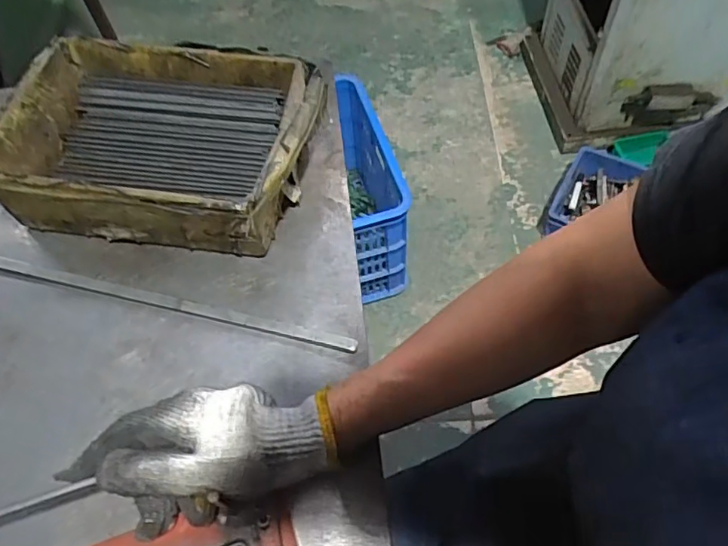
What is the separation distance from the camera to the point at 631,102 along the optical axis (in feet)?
4.302

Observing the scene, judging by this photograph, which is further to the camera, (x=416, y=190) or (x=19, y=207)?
(x=416, y=190)

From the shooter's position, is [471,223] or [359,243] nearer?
[359,243]

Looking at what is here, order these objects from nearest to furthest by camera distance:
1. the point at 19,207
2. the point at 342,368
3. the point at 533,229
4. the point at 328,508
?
1. the point at 328,508
2. the point at 342,368
3. the point at 19,207
4. the point at 533,229

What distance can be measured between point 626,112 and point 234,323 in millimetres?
1224

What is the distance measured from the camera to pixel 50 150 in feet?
1.747

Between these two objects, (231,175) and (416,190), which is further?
(416,190)

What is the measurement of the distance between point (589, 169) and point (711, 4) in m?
0.405

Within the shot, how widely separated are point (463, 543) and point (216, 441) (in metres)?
0.233

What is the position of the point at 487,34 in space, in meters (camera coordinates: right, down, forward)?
(0.406, -0.782, 1.832)

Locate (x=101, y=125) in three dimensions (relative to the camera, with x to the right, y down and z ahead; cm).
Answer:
(-24.5, -13.8, 53.9)

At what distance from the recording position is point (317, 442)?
1.154 ft

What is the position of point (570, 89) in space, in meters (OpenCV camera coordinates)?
(0.527, -0.467, 1.414)

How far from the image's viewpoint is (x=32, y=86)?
515 mm

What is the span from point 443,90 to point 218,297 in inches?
51.15

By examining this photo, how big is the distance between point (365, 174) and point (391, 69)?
0.457 meters

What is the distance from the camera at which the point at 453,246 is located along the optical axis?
52.43 inches

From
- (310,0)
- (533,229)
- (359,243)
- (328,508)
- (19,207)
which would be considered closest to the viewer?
(328,508)

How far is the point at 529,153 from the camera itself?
4.737 ft

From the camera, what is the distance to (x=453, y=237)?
52.94 inches

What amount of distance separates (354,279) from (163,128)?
22.9 centimetres

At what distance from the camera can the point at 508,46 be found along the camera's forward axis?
167.3cm

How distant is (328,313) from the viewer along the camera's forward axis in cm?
45.9
